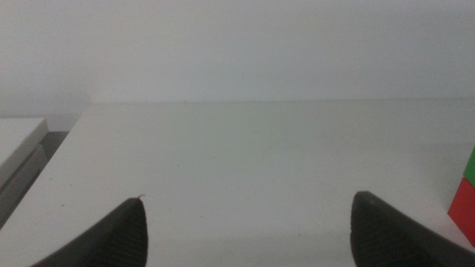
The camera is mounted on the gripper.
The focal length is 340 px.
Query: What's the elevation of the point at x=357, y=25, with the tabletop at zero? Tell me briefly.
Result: The point at x=357, y=25 is 138 millimetres above the tabletop.
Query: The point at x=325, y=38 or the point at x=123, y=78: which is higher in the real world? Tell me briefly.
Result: The one that's higher is the point at x=325, y=38.
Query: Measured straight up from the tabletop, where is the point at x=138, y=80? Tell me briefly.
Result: The point at x=138, y=80 is 45 millimetres above the tabletop.
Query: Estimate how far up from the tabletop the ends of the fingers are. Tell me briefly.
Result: The fingertips are 173 millimetres off the tabletop.
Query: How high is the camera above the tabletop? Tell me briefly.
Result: The lens's height over the tabletop is 256 millimetres.
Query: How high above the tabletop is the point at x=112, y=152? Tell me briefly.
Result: The point at x=112, y=152 is 0 millimetres above the tabletop.
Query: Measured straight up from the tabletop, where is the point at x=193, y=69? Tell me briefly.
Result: Measured up from the tabletop, the point at x=193, y=69 is at 64 millimetres.
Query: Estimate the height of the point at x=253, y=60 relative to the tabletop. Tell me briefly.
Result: Relative to the tabletop, the height of the point at x=253, y=60 is 78 millimetres.
